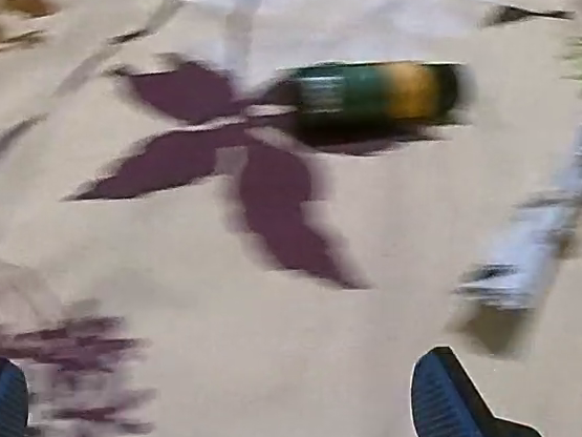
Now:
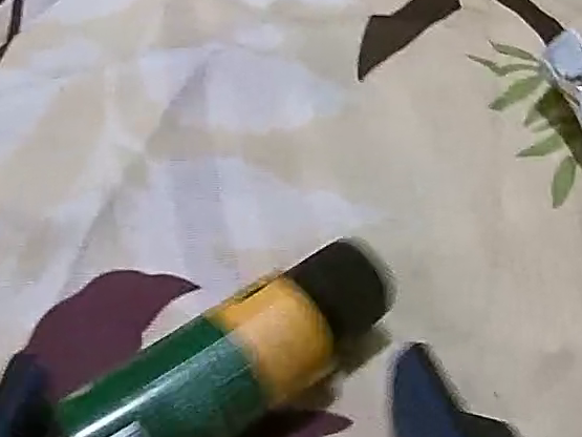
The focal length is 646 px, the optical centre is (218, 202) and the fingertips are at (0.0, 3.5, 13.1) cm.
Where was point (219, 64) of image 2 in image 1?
[408, 5]
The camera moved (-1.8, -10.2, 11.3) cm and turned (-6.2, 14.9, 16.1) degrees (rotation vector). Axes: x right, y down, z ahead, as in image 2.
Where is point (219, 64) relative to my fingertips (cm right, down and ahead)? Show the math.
Match in image 1: (408, 5)
Lens distortion: too large to triangulate
Depth by eye ≈ 18.6 cm
Right of the camera = (x - centre x) * depth / focal length = (219 - 218) * 18.6 / 646 = 0.0 cm
Down from the camera = (y - centre y) * depth / focal length = (64 - 202) * 18.6 / 646 = -4.0 cm
From the fingertips = (right, down, depth) - fingertips = (0.0, -4.0, 18.6) - (0.0, 3.5, 13.1) = (0.0, -7.5, 5.5) cm
Between the fingers? no
